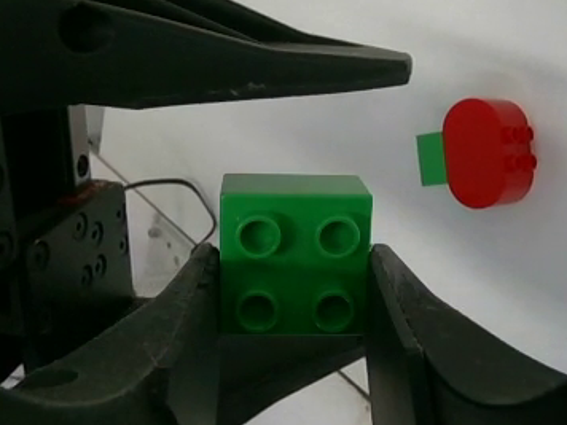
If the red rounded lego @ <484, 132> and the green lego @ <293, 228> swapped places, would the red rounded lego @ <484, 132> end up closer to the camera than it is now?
yes
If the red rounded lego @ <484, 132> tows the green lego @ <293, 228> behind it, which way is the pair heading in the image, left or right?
right
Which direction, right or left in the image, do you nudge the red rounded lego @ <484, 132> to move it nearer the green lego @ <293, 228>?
left
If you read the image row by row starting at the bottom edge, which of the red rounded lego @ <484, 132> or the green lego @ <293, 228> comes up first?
the green lego
